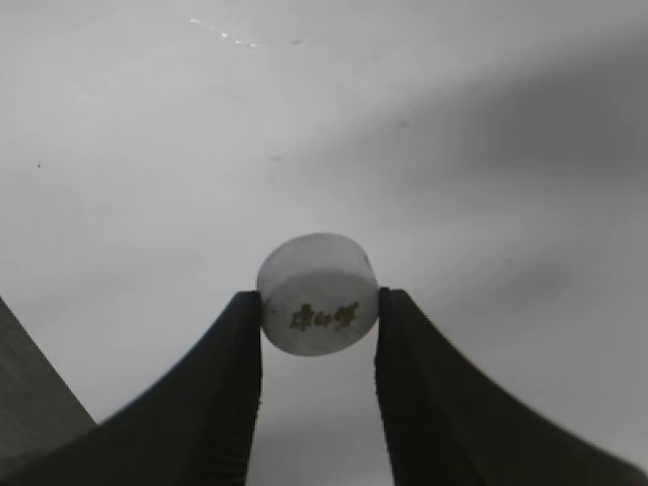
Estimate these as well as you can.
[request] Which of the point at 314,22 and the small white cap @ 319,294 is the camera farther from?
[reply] The point at 314,22
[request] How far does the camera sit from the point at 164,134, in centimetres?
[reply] 19.9 centimetres
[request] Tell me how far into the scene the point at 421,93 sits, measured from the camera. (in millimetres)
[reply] 181 millimetres
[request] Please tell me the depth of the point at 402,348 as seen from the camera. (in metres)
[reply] 0.091 metres
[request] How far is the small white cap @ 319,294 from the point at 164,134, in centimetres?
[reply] 12.3 centimetres
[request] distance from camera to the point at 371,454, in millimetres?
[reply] 252 millimetres
